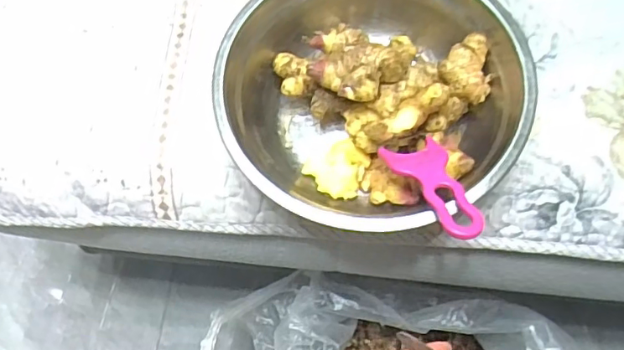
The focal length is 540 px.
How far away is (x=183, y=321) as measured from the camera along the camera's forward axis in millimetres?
799

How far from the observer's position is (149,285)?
81.6cm

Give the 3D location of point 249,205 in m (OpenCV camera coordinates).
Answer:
(-0.050, 0.025, 0.434)

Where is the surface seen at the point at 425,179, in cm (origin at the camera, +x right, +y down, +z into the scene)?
(7.4, 0.3, 35.0)

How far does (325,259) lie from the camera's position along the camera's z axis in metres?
0.489

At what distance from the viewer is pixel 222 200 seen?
43.4 cm

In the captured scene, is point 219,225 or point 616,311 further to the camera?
point 616,311

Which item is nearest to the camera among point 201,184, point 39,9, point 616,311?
point 201,184

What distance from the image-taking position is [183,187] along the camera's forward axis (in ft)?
1.427

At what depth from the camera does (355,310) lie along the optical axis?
0.573 m

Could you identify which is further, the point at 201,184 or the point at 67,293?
the point at 67,293

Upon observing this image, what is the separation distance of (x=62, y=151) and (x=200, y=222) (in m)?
0.125

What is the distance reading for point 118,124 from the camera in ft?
1.449

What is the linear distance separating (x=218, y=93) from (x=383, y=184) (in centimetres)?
13.7

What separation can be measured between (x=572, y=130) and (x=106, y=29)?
0.404 meters

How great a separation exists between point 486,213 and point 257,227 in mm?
181

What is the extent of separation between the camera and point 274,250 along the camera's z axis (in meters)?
0.489

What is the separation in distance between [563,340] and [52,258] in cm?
72.1

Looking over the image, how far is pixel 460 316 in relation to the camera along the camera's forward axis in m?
0.600

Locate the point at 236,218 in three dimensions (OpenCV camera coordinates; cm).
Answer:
(-6.2, 3.5, 44.0)

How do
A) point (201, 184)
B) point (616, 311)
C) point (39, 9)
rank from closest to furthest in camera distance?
point (201, 184)
point (39, 9)
point (616, 311)

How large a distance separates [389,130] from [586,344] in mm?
585

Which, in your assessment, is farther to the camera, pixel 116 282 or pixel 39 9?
pixel 116 282
